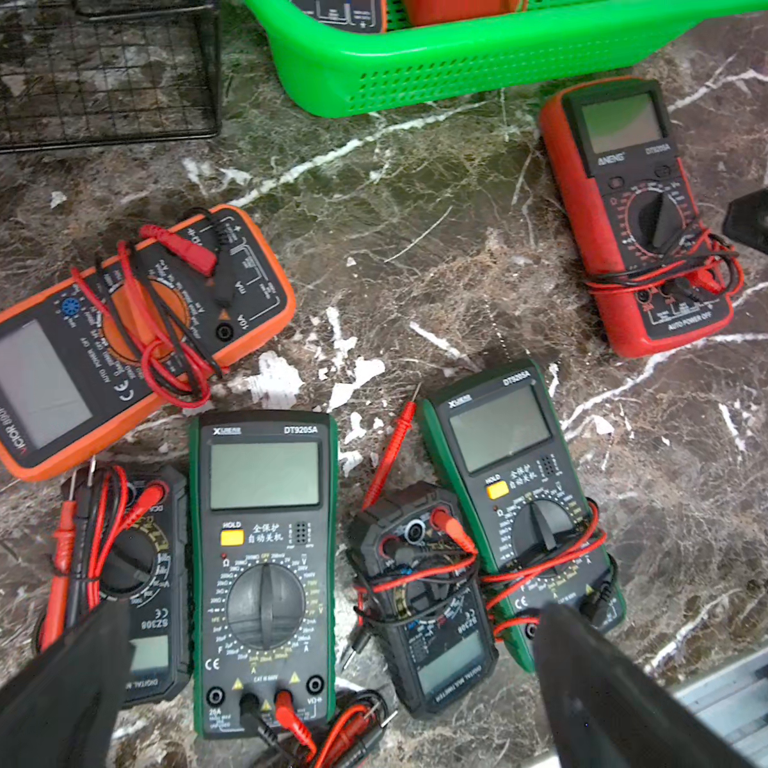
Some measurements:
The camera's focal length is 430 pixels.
> Should a planner that only sees the right half of the picture be able to grasp the red multimeter at <662, 270>?
yes
> If the photo were rotated 180 degrees, would the red multimeter at <662, 270> be to the left or right of the orange multimeter at <57, 385>?
left
> Which way, left or right in the camera view, would the orange multimeter at <57, 385> need to slide to close the horizontal gap with the green-edged multimeter at <262, 454>?
right
> Sliding the camera sideways to centre the green-edged multimeter at <262, 454>, which way should it move, right or left?
left
